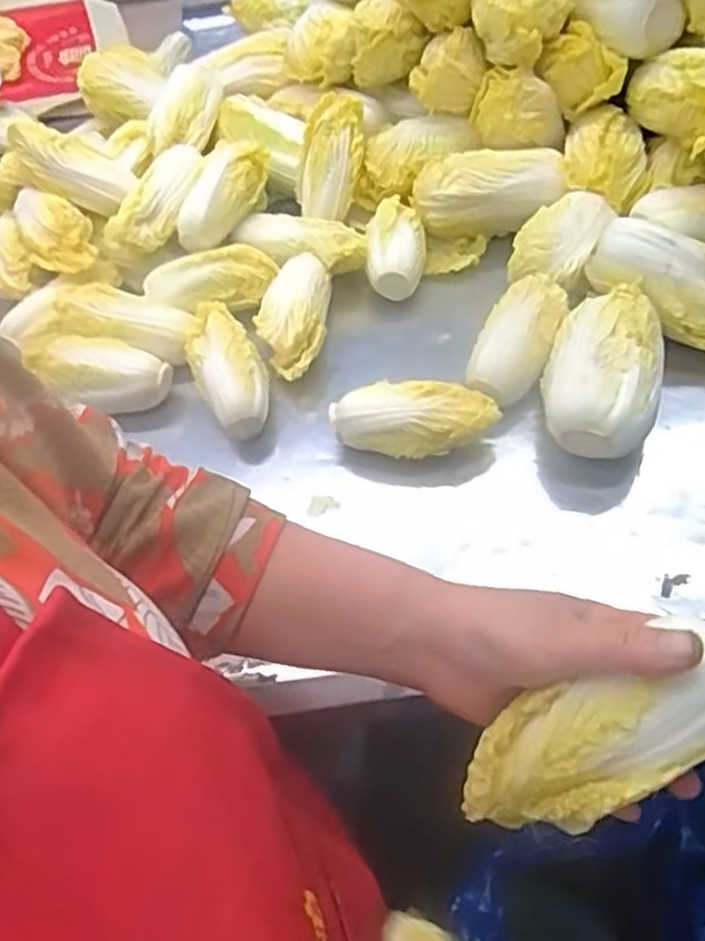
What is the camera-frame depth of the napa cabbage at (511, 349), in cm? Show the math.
Opposite edges: (547, 274), (492, 400)
True size across the line of sight ≈ 10.7 cm
Size in the image = √((547 − 492)² + (400 − 274)²) = 137 px
Focal length ≈ 770 px
Distance from the camera = focal length × true size ÷ size in the image = 770 × 10.7 ÷ 137 = 60.1 cm
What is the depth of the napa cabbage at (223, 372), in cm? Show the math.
Opposite edges: (198, 307), (263, 430)
True size across the line of sight ≈ 10.6 cm
Size in the image = √((263 − 198)² + (430 − 307)²) = 139 px
Distance from the camera = focal length × true size ÷ size in the image = 770 × 10.6 ÷ 139 = 58.7 cm
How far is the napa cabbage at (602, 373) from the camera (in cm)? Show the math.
Opposite edges: (616, 286), (616, 460)
True size across the line of sight ≈ 12.6 cm
Size in the image = 460 − 286 = 174 px
Distance from the camera = focal length × true size ÷ size in the image = 770 × 12.6 ÷ 174 = 55.8 cm
